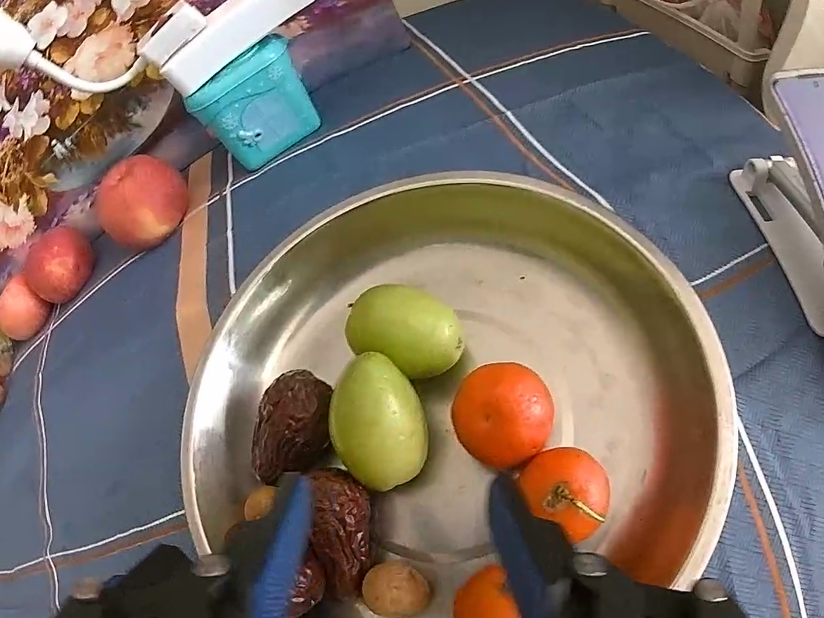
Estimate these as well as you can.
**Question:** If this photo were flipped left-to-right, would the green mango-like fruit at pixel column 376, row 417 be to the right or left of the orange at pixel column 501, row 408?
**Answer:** right

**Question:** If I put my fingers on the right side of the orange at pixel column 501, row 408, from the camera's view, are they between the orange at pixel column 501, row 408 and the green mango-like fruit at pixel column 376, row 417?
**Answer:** no

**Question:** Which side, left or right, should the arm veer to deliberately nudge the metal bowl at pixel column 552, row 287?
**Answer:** right

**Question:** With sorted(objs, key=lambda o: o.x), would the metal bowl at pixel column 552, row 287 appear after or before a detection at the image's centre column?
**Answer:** after

